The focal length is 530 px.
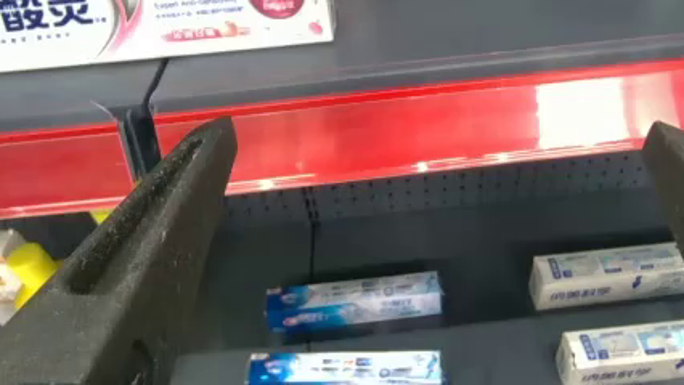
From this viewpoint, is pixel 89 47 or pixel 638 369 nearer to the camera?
pixel 89 47

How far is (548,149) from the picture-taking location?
239mm

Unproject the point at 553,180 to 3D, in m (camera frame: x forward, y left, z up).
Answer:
(0.694, -0.294, 0.017)

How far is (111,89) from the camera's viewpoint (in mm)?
261

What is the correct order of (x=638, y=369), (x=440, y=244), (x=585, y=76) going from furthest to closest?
(x=440, y=244) > (x=638, y=369) > (x=585, y=76)

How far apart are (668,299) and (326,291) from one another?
394mm

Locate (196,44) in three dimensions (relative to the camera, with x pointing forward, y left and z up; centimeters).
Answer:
(27.0, 7.2, 7.6)

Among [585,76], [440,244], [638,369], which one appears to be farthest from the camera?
[440,244]

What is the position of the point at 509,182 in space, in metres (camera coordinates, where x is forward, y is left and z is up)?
(0.695, -0.232, 0.014)

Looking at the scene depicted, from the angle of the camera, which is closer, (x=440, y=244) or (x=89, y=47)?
(x=89, y=47)

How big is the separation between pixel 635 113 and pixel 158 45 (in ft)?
0.779

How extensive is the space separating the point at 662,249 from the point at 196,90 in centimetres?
54.4

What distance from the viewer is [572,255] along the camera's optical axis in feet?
1.864

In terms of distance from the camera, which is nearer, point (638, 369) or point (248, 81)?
point (248, 81)

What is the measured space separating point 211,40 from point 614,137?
0.671 feet

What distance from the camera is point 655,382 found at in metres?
0.504

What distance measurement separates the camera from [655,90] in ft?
0.745

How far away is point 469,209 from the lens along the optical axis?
0.692 m

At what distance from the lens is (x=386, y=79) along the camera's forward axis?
0.780 feet

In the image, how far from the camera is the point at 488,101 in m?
0.234

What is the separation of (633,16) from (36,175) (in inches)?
11.88

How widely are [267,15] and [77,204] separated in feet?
0.418

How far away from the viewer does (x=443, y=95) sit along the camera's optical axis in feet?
0.769
